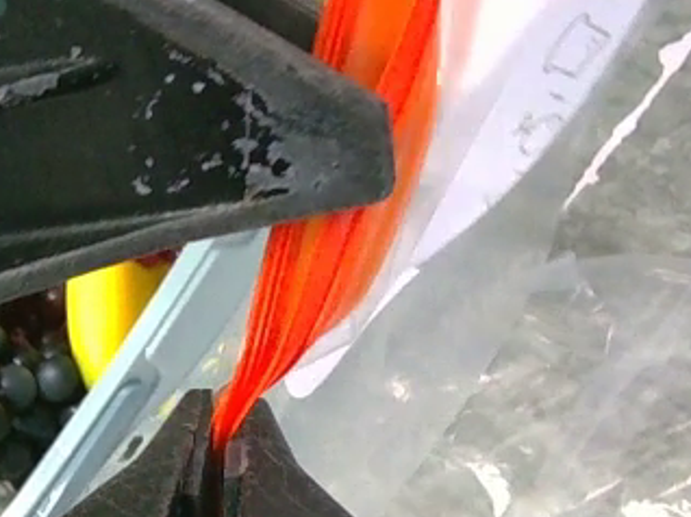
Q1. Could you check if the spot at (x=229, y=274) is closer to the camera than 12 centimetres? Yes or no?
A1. no

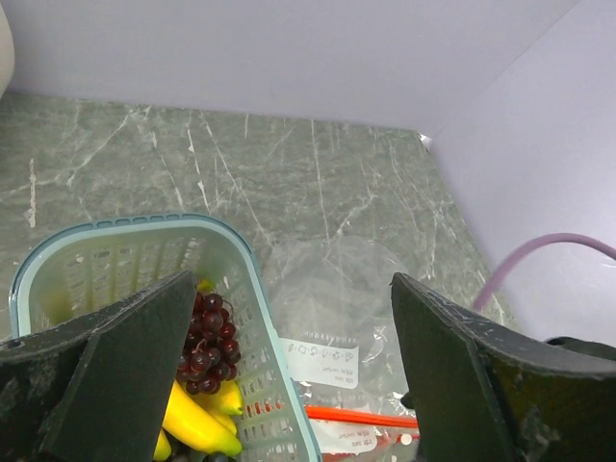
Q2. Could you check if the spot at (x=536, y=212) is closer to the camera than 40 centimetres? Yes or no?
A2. no

